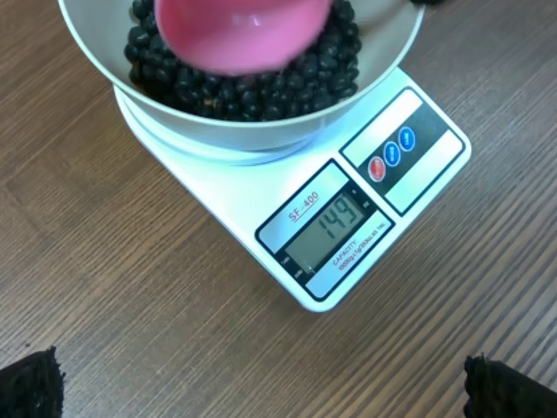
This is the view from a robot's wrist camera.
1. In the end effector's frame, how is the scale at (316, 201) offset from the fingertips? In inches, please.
In the gripper's frame, the offset from the fingertips to the scale at (316, 201) is 1.0 in right, 1.1 in down and 6.5 in forward.
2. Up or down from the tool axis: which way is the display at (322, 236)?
For pointing at the display at (322, 236), the required vertical shift in the gripper's own frame is down.
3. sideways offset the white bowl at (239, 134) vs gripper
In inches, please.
Best guess: 0.6 in left.
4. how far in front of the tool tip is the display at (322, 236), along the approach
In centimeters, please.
15.4 cm forward.
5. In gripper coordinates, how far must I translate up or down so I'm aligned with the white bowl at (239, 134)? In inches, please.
The up/down offset of the white bowl at (239, 134) from the tool axis, in the gripper's own frame, is 1.0 in up.
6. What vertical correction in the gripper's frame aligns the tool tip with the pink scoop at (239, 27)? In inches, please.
For the arm to point straight at the pink scoop at (239, 27), its up/down shift in the end effector's frame is 2.6 in up.
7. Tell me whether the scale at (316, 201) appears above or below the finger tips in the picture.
The scale at (316, 201) appears above the finger tips in the picture.
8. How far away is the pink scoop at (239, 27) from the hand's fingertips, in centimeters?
I estimate 17.6 cm.
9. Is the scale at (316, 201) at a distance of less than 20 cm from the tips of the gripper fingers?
yes
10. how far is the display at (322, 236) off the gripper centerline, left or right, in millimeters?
28 mm right to line up with the display at (322, 236).
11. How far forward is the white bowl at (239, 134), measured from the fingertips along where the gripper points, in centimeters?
11.5 cm more.
